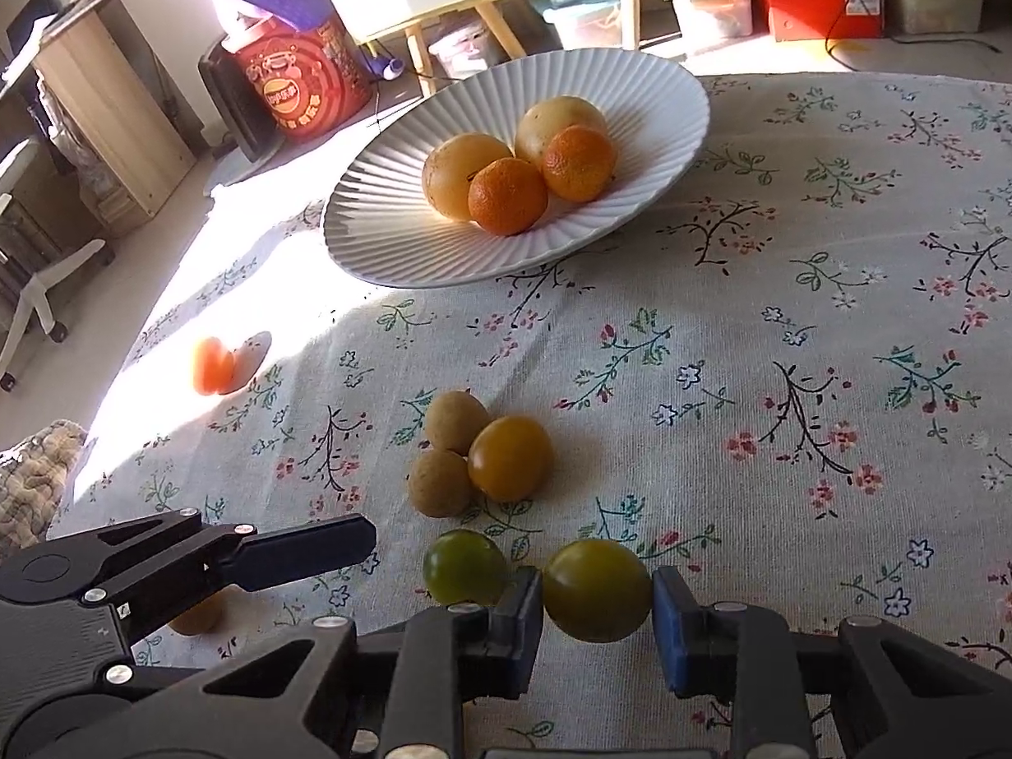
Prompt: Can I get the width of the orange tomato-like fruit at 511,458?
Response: 2.7 cm

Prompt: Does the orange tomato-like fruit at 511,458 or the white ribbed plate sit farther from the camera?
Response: The white ribbed plate

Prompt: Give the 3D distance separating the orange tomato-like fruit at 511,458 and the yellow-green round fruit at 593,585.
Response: 7.9 cm

